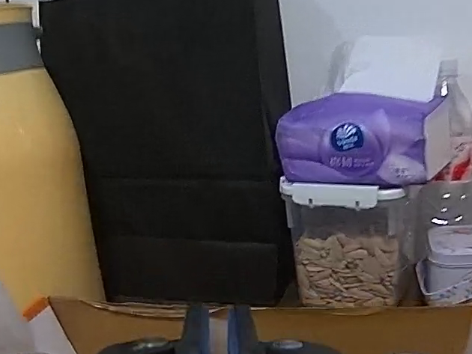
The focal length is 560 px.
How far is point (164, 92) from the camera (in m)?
0.540
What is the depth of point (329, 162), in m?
0.473
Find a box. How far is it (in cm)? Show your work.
Position in the image: (350, 252)
Opposite edges: (293, 242), (405, 246)
Span in pixels = sqrt((405 - 293)^2 + (246 - 242)^2) = 112 px
Real span ≈ 10.3 cm
Distance from the camera = focal length * real span / span in pixels = 560 * 10.3 / 112 = 51.5 cm
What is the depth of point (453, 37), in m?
0.536
